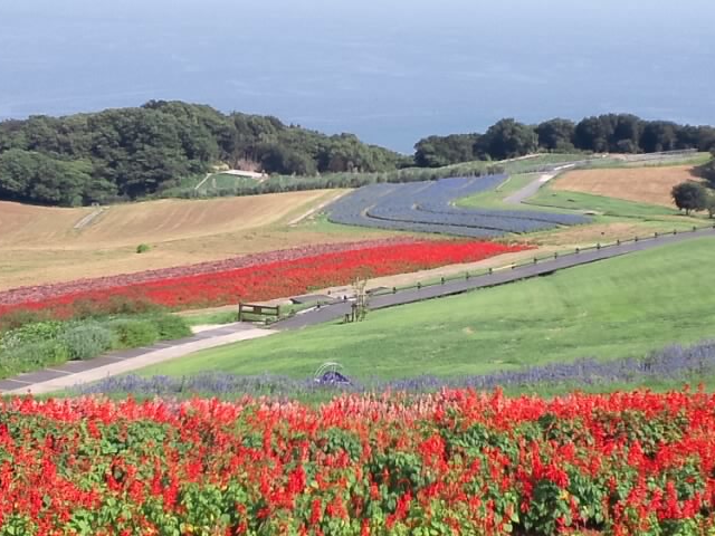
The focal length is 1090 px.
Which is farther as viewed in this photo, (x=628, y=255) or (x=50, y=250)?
(x=50, y=250)

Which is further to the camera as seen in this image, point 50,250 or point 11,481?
point 50,250

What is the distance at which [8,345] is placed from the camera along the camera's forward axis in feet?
107

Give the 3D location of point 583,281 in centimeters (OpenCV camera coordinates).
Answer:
(768, 47, 3715)

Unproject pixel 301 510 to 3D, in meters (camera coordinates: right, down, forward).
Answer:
(-0.57, 2.45, 10.99)

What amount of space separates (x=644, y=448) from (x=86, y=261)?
57.5 meters

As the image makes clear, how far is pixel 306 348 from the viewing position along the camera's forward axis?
92.7 ft

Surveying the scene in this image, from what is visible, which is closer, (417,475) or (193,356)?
(417,475)

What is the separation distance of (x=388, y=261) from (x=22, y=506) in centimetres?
4148

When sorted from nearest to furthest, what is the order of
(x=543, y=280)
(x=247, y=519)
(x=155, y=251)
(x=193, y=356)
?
(x=247, y=519)
(x=193, y=356)
(x=543, y=280)
(x=155, y=251)

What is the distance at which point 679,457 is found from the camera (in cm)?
1219

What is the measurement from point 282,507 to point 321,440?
2254 millimetres

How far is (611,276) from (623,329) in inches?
411

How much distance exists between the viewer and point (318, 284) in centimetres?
4732

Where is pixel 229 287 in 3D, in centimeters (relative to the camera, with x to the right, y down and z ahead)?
(-546, 83, 4646)

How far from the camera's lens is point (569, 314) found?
30.8 metres

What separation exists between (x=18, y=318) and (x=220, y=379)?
65.2ft

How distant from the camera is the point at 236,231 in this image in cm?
7919

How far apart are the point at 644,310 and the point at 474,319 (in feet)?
15.2

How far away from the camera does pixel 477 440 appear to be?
506 inches

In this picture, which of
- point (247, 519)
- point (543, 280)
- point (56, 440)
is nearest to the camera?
point (247, 519)

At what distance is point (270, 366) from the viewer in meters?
25.2

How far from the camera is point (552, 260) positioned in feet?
162
